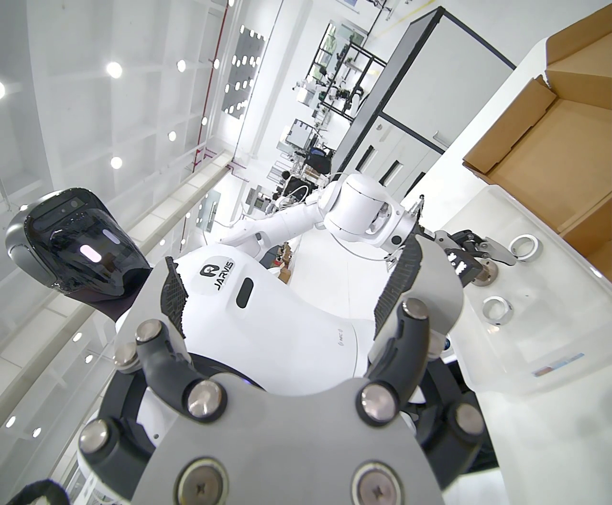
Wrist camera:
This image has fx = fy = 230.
Which of the point at (139, 16) or the point at (229, 201) is the shorter distance from the camera? Tell me briefly. -> The closer one is the point at (139, 16).
the depth at the point at (199, 25)? Tell me briefly. -> I'd say 13.8 feet.
what depth is the point at (103, 46) at
Tell me briefly. -> Somewhere near 9.7 feet.
